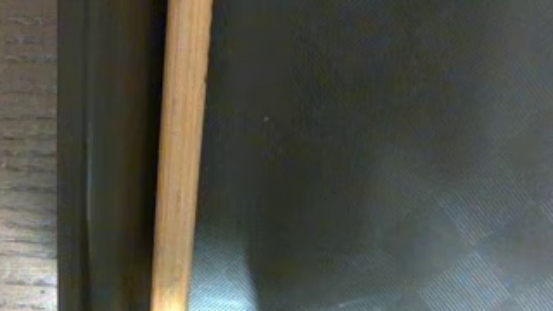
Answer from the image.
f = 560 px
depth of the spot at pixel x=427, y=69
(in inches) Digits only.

3.9

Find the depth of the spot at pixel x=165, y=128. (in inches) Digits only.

3.7

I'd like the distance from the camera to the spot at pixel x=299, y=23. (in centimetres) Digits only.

9.5

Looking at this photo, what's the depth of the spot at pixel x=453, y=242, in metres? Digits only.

0.106

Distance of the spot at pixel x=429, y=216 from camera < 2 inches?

No

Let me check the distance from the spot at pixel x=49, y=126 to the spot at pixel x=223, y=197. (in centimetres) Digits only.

3.4

